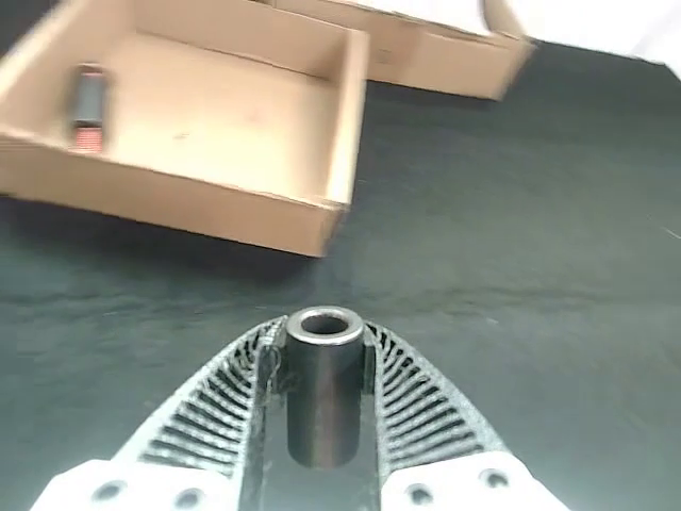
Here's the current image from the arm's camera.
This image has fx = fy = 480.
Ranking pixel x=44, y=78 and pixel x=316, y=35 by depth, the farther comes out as pixel x=316, y=35.
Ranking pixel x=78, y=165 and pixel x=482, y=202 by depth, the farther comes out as pixel x=482, y=202.
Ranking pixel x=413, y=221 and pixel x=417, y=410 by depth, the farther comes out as pixel x=413, y=221.
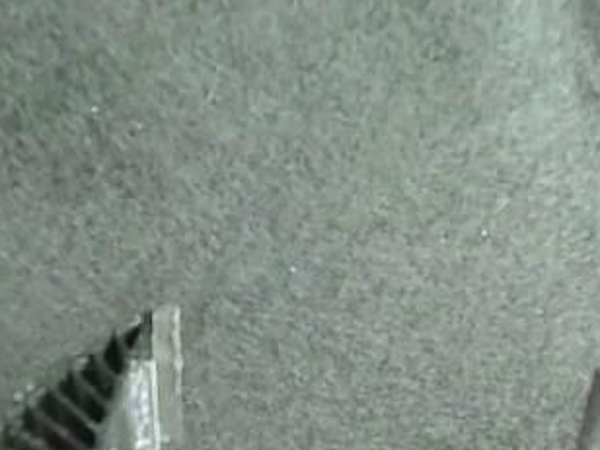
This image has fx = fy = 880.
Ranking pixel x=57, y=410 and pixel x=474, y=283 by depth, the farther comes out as pixel x=474, y=283.
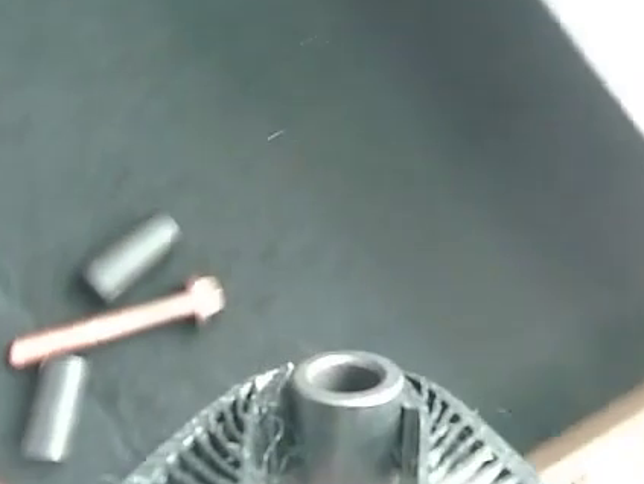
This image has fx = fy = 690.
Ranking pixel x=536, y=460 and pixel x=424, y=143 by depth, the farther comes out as pixel x=424, y=143.
